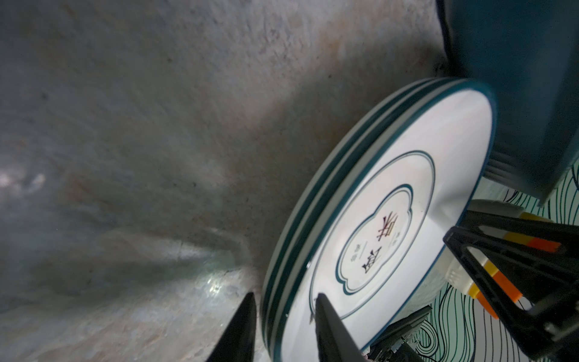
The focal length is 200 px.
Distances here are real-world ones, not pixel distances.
(1) Quick check: how far is the point at x=251, y=262 from the point at x=417, y=200? Round it. Answer in a sentence.
Solution: The Euclidean distance from the point at x=251, y=262 to the point at x=417, y=200 measures 13 cm.
(2) Can you tell how far the point at x=507, y=263 is from the camera? Round it. Answer in a sentence.
Solution: From the lens, the point at x=507, y=263 is about 16 cm away.
(3) What is the depth value of the point at x=382, y=28? Round it. Answer in a sentence.
Solution: The camera sees the point at x=382, y=28 at a depth of 10 cm.
(4) Which is the closer of the two, the point at x=365, y=122 or the point at x=417, y=200? Answer in a sentence.
Solution: In the depth comparison of the point at x=365, y=122 and the point at x=417, y=200, the closer one is the point at x=365, y=122.
(5) Is the point at x=501, y=230 nearer to the camera than the point at x=466, y=59, or the other way round? Answer in a sentence.
Solution: Measured from the camera, the closer of the point at x=466, y=59 and the point at x=501, y=230 is the point at x=466, y=59.
